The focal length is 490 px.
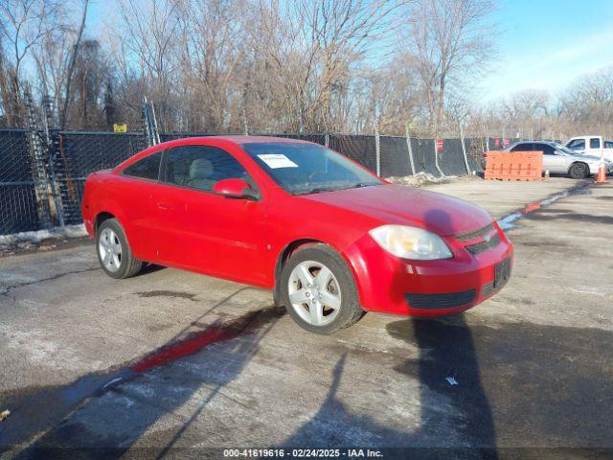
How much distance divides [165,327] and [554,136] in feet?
159

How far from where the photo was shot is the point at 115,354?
342cm

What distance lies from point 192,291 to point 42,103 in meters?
5.47

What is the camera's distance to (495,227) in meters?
4.15

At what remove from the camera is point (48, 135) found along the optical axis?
8156 millimetres

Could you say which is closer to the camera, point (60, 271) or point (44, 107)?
point (60, 271)

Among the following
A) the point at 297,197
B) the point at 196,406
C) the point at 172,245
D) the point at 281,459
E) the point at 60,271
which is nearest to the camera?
the point at 281,459

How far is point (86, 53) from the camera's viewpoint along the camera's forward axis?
72.2 feet

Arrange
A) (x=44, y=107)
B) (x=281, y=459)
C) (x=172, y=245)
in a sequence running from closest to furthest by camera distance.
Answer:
(x=281, y=459)
(x=172, y=245)
(x=44, y=107)

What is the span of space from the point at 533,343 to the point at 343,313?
139 cm

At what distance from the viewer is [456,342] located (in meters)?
3.53

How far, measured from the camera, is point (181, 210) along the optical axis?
4.53 metres

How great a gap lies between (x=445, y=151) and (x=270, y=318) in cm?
1872

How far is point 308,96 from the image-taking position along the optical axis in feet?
51.6

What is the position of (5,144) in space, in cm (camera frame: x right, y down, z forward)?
(-479, -136, 773)

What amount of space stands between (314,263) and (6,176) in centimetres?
653

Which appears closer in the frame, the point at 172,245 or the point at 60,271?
the point at 172,245

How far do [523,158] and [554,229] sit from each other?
1215cm

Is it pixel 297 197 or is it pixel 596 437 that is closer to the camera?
pixel 596 437

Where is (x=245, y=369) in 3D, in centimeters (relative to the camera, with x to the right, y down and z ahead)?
(-40, 91, 316)

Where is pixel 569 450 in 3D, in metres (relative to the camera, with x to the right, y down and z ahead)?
(1.24, 1.04, 2.29)

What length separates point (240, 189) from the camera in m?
3.95

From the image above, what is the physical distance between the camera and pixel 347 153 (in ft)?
48.3
